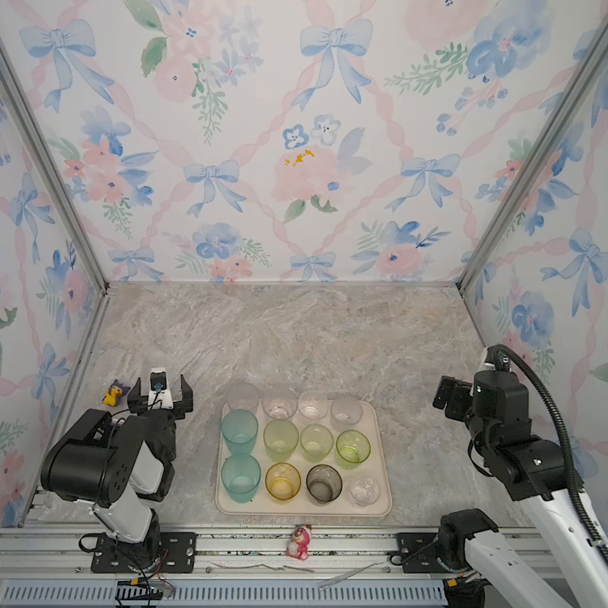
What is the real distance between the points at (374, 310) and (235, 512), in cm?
71.8
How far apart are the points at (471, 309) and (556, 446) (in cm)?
84.0
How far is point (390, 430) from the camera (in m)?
0.931
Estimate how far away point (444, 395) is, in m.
0.694
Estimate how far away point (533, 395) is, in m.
0.951
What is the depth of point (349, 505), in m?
0.812
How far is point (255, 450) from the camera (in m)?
0.886
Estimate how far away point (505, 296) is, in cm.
108.5
